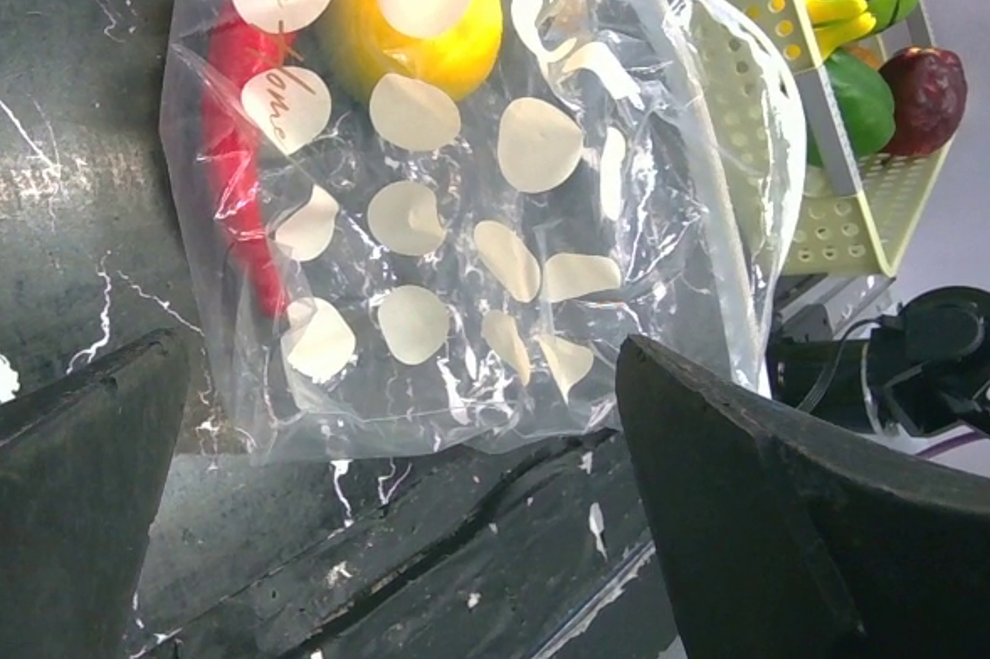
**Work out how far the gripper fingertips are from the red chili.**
0.101 meters.

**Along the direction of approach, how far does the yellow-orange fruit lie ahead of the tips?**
0.106 meters.

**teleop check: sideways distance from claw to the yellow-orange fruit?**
0.005 meters to the right.

